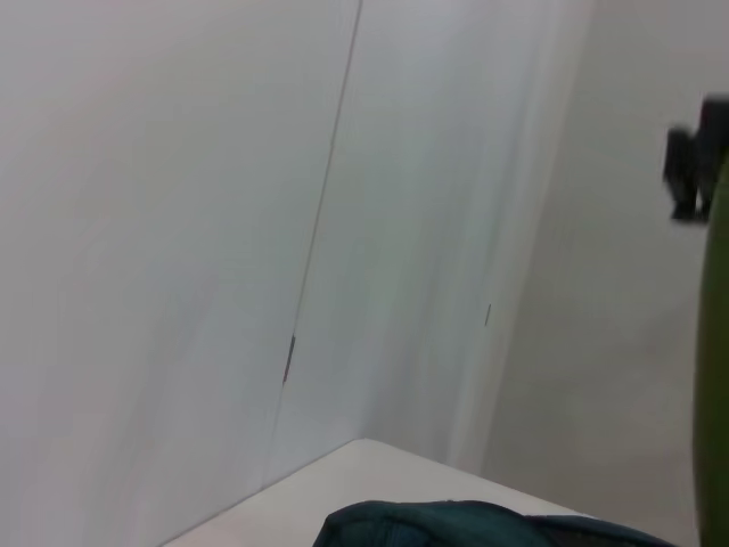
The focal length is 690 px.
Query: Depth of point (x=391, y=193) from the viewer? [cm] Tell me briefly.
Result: 72.8cm or so.
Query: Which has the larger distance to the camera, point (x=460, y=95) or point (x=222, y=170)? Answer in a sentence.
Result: I think point (x=460, y=95).
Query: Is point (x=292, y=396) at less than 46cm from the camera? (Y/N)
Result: N.
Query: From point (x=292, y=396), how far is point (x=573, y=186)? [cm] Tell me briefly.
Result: 112.5cm or so.
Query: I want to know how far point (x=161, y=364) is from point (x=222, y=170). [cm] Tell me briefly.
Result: 13.3cm or so.
